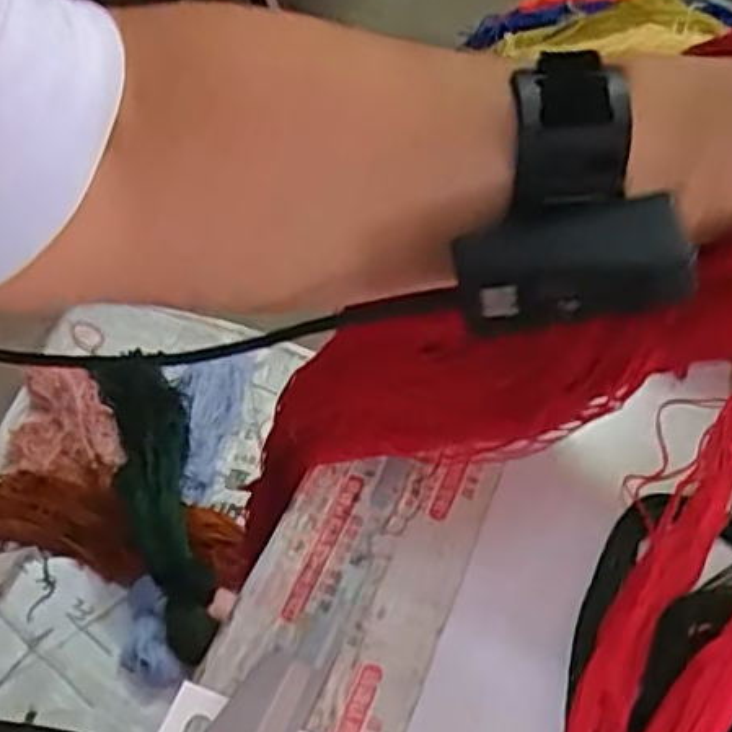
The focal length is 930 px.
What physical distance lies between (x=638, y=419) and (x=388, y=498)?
5.69 inches

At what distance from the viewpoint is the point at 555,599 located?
17.64 inches

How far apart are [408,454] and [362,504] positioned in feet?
0.103

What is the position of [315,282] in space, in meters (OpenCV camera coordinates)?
(-0.018, -0.029, 0.324)

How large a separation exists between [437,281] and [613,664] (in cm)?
17.5

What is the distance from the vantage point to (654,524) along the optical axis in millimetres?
435

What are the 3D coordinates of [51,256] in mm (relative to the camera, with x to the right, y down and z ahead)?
(-110, -38, 326)

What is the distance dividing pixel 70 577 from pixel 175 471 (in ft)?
0.560

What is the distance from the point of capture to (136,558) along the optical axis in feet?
3.306

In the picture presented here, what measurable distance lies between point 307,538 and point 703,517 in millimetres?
185

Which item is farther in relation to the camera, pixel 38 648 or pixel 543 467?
pixel 38 648

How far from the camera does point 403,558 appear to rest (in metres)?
0.406

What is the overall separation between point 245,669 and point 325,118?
8.28 inches

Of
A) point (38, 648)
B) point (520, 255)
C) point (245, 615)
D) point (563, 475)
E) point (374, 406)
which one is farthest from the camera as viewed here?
point (38, 648)

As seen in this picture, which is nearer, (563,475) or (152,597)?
(563,475)

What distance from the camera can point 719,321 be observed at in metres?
0.337

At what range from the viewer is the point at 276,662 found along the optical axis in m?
0.365

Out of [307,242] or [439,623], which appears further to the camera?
[439,623]

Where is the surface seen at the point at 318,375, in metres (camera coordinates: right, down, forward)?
(-0.023, 0.005, 0.446)

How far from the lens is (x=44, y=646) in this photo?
990 millimetres

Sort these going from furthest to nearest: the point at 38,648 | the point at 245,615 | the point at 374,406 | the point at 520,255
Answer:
the point at 38,648 → the point at 374,406 → the point at 245,615 → the point at 520,255

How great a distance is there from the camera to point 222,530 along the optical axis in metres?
1.016

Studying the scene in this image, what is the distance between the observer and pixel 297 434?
0.444m
